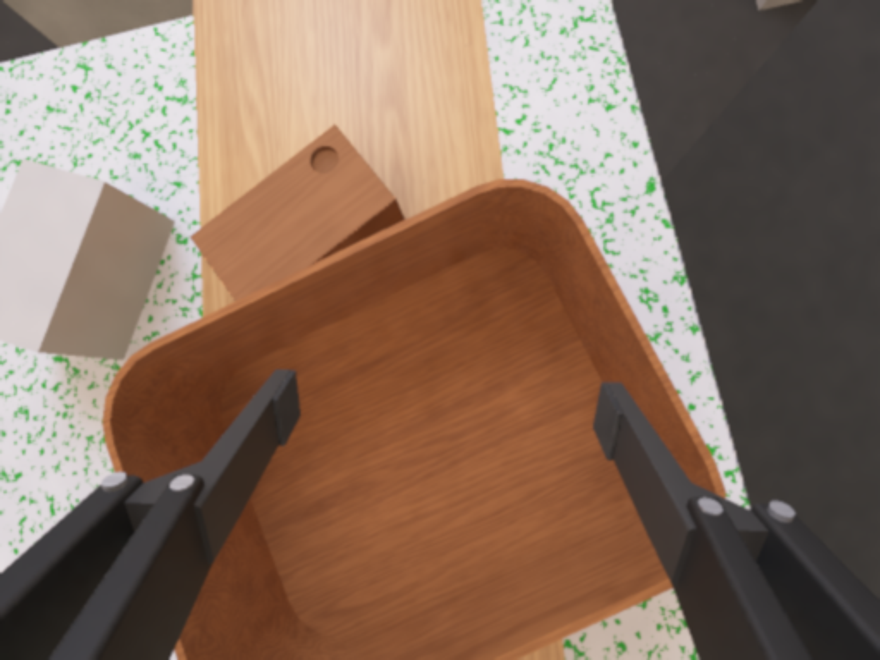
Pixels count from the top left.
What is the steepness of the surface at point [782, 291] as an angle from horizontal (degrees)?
90
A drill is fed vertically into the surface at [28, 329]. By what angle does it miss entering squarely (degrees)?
0
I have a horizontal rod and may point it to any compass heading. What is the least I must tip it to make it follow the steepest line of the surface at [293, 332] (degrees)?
89
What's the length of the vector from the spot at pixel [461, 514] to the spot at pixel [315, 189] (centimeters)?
21
